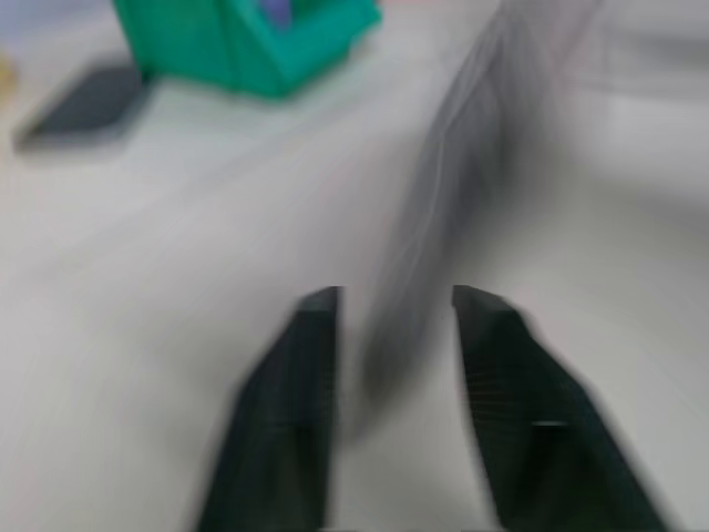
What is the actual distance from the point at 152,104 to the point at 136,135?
4.2 cm

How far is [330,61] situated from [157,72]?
0.446 ft

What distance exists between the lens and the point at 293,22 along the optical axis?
0.353 m

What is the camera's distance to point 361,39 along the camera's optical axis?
0.357 metres

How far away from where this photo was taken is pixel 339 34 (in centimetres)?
30.2

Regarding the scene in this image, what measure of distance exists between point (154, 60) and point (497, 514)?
1.205ft

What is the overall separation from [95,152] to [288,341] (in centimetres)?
25.9

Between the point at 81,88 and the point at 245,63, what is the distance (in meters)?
0.132

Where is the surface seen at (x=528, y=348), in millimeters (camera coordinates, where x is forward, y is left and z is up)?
(73, -30, -14)

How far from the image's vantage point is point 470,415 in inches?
3.22

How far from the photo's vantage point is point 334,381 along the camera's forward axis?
0.251ft

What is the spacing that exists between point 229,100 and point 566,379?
0.294m

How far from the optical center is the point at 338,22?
0.300 m

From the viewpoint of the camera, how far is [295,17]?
13.78 inches

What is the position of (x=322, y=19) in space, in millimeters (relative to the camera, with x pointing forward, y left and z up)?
(291, 20, 166)

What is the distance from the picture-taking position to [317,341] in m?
0.074

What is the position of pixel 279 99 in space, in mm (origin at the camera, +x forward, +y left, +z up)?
(294, 50, 113)

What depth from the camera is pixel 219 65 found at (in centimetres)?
29.6
